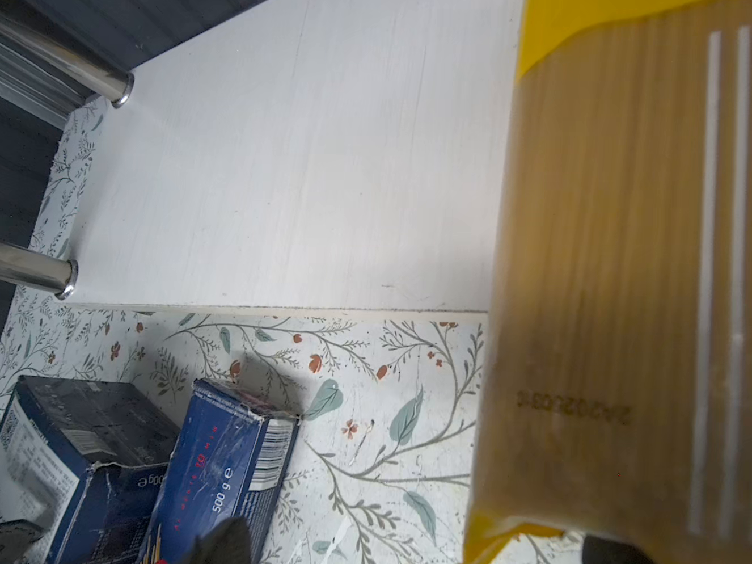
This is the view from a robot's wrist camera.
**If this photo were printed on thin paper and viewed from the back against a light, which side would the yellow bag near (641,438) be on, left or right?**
Left.

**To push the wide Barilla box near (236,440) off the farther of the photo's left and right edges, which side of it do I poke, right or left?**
Left.

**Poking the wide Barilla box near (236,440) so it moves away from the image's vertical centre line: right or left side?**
Right.

